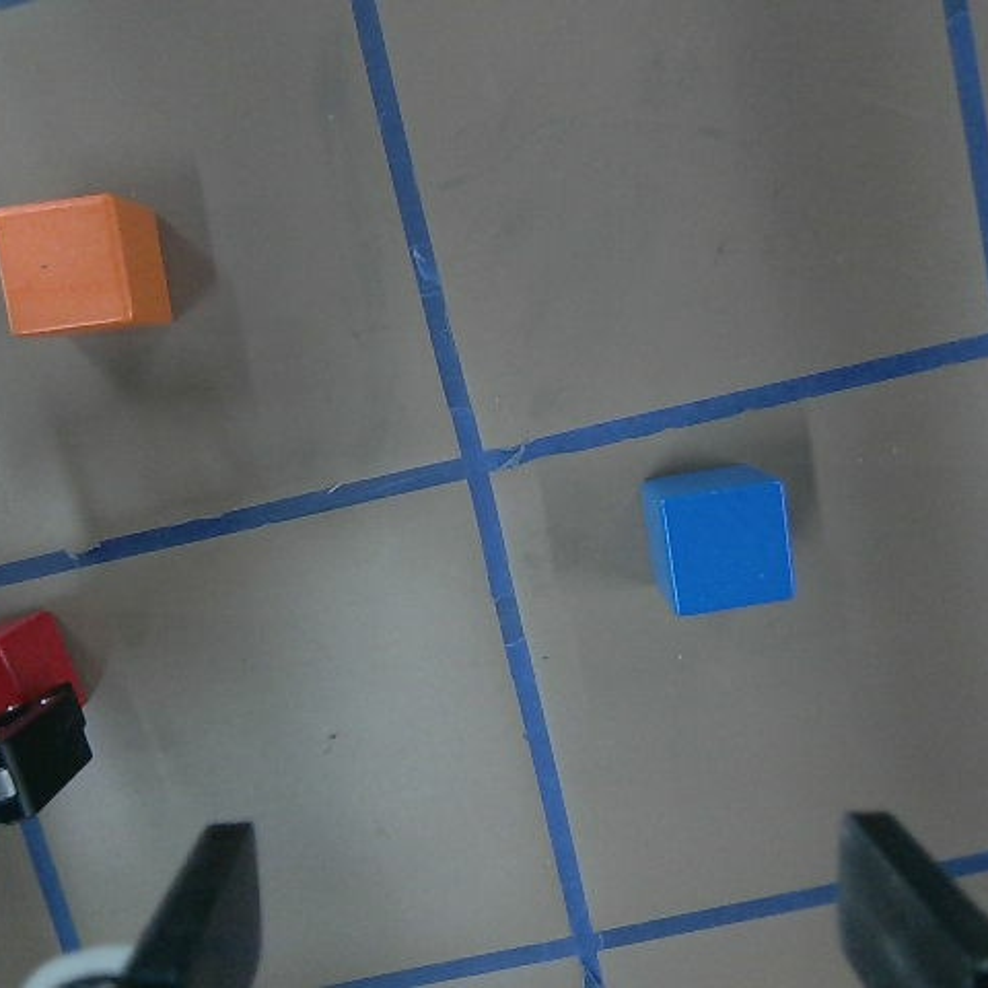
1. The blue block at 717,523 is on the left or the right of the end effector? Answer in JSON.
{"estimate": "right"}
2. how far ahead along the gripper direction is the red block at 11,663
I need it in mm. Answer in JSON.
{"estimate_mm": 238}
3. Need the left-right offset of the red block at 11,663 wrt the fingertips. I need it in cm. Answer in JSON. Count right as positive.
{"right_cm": -20.6}
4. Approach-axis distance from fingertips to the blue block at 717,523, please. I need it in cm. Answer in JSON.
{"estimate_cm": 22.1}
